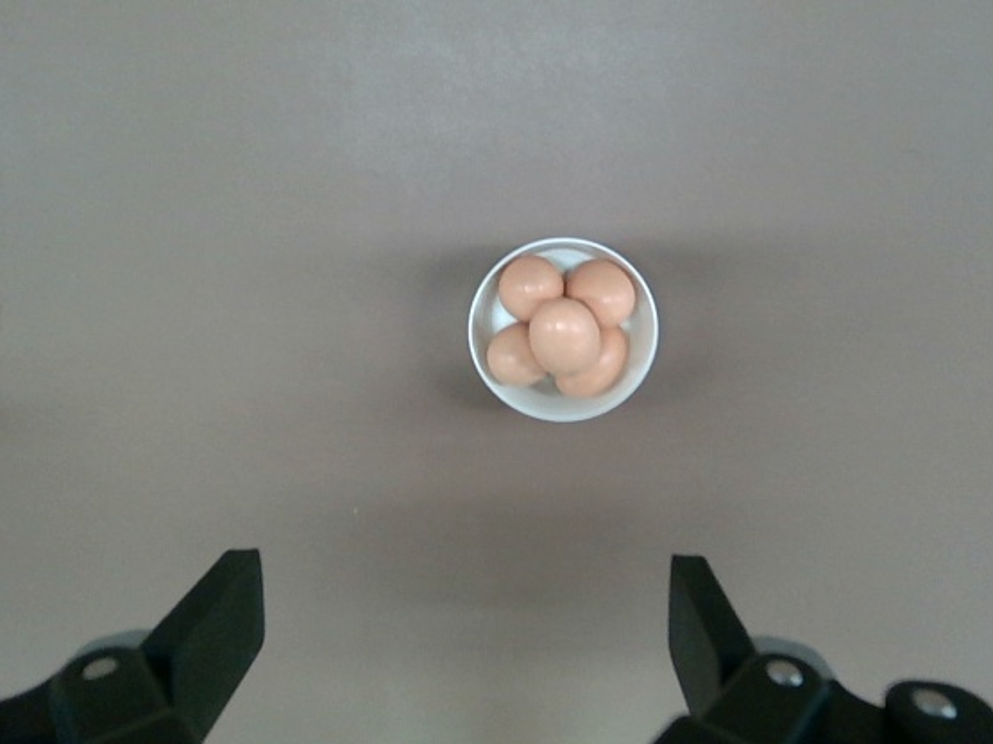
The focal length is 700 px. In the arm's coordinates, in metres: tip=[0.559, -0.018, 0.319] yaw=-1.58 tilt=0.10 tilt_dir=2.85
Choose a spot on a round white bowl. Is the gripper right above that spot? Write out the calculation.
Round white bowl: at (476, 333)
Going straight down, the gripper lands at: (509, 316)
Offset right in the picture ≈ -0.022 m
Offset up in the picture ≈ -0.012 m
Picture right, in the arm's axes = (cos(yaw), sin(yaw)) = (cos(-1.58), sin(-1.58)) = (-0.009, -1.000)
Picture up, in the arm's axes = (-sin(yaw), cos(yaw)) = (1.000, -0.009)
Move = offset right × picture right + offset up × picture up = -0.022 × (-0.009, -1.000) + (-0.012) × (1.000, -0.009) = (-0.012, 0.022) m
New position = tip + move = (0.559, -0.018) + (-0.012, 0.022) = (0.547, 0.004) m
Distance to move = √((-0.012)² + 0.022²) = 0.025 m
Lined up (within 0.02 m)? 0.025 ≥ 0.02, so no
